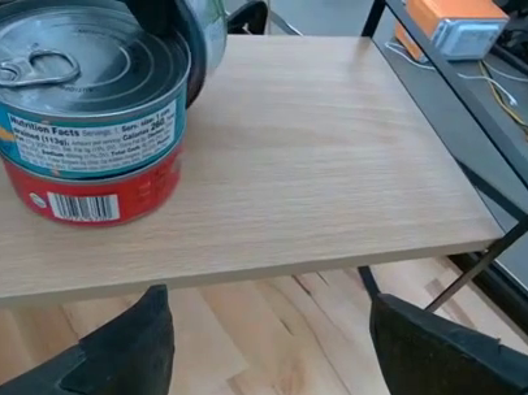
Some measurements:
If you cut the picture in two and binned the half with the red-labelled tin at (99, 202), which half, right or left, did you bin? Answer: left
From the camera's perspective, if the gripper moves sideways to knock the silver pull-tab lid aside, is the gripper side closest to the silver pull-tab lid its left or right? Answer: left
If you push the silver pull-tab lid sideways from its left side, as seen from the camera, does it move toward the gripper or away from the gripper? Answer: toward the gripper
